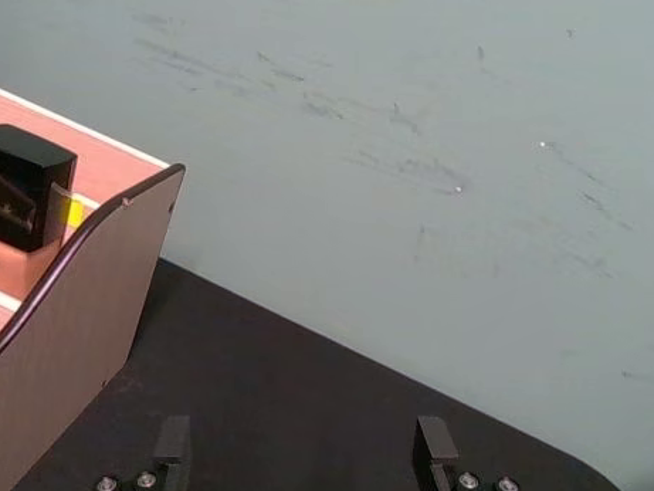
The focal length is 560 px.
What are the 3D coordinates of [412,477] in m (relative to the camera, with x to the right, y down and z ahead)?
(0.054, 0.148, 0.357)

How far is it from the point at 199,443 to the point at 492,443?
0.776 ft

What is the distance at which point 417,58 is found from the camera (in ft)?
1.316

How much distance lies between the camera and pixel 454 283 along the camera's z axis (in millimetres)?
451

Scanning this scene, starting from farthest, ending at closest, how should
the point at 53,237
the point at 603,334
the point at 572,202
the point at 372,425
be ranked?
1. the point at 603,334
2. the point at 572,202
3. the point at 372,425
4. the point at 53,237

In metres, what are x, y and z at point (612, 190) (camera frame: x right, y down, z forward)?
(0.199, -0.038, 0.409)

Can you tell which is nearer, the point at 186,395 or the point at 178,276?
the point at 186,395

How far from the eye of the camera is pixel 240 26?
0.414 meters

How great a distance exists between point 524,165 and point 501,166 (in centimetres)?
1.5

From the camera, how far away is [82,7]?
43.0 cm

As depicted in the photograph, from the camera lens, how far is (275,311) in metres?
0.486

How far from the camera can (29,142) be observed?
22.2cm

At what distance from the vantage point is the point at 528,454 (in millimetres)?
439

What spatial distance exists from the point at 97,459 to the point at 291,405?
0.135 metres

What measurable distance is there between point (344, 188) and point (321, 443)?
193 millimetres

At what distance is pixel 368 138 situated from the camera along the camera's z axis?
16.74 inches

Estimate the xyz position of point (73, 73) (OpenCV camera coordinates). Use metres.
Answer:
(-0.211, -0.144, 0.449)

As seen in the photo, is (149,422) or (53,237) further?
(149,422)

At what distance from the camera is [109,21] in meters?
0.430

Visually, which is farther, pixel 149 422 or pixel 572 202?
pixel 572 202

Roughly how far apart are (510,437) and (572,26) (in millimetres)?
301

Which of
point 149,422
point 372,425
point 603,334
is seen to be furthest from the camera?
point 603,334

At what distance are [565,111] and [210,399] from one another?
305mm
